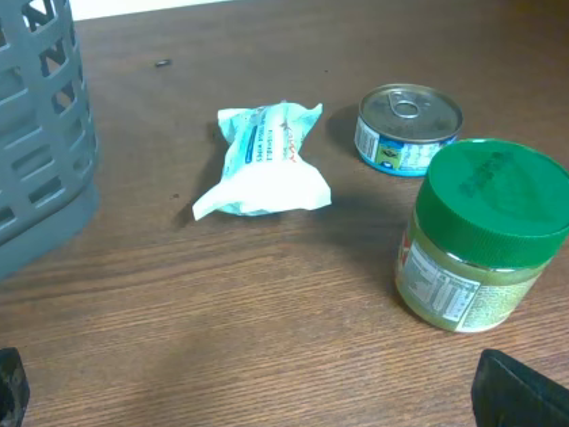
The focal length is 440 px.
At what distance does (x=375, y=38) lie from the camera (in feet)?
1.615

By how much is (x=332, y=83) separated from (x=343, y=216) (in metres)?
0.174

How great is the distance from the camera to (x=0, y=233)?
24.4 centimetres

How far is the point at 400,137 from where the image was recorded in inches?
12.49

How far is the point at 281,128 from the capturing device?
0.291 meters

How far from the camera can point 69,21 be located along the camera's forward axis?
224mm

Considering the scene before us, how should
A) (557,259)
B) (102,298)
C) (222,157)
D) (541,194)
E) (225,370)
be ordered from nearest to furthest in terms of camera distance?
(541,194) → (225,370) → (102,298) → (557,259) → (222,157)

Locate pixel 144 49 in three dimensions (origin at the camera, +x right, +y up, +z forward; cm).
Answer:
(-15.6, 18.2, 47.4)

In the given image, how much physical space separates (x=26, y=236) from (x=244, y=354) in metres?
0.153

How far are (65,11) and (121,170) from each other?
0.458 feet

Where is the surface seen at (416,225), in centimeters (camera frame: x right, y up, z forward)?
(6.5, -0.6, 22.4)

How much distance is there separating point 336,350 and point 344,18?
1.391 feet

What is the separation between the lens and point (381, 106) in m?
0.343

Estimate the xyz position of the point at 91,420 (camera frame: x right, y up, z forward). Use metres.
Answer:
(-0.095, -0.103, 0.210)

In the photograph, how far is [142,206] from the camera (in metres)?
0.310

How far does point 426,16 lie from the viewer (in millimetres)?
532

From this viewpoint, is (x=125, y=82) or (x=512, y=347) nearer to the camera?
(x=512, y=347)

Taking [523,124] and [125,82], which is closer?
[523,124]

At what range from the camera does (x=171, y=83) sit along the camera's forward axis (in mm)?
425

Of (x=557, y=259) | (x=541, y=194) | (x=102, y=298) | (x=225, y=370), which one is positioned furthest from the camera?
(x=557, y=259)

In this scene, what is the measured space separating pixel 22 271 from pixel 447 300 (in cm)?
25.3

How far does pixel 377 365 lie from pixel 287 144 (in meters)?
0.139
